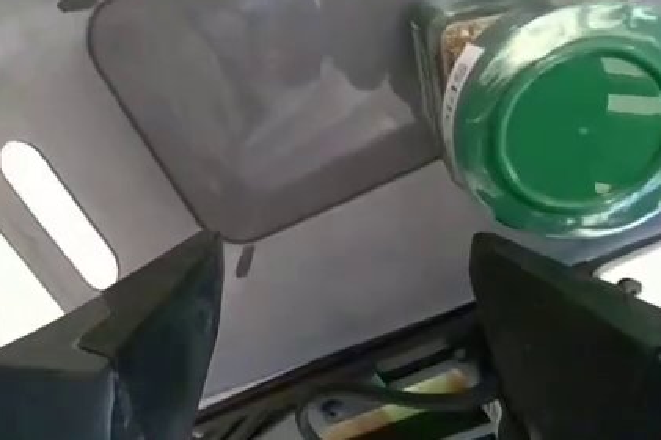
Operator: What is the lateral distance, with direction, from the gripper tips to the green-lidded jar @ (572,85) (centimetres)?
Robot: right by 3.3
